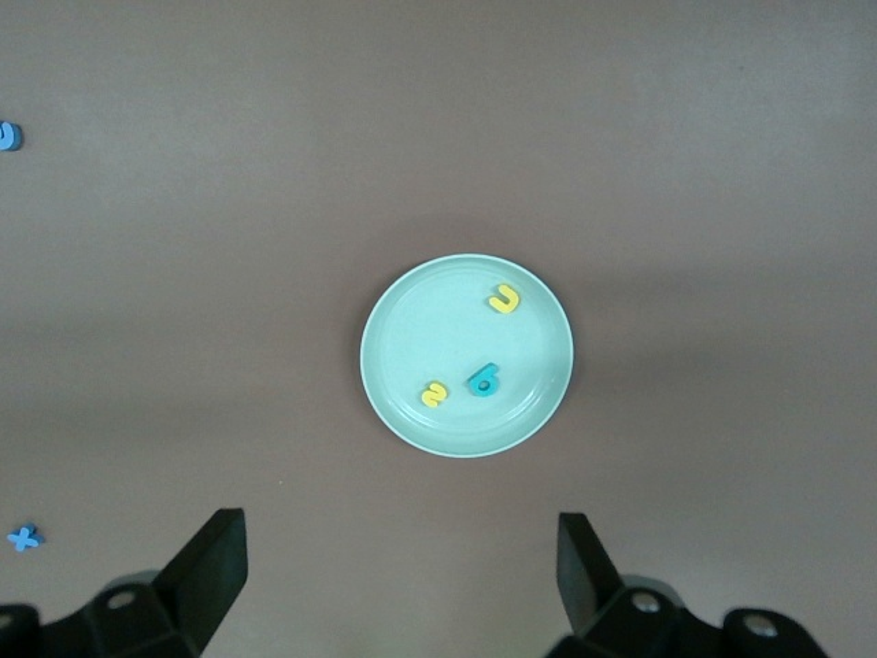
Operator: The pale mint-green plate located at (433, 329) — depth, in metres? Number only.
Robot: 0.505
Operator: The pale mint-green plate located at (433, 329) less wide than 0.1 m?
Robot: no
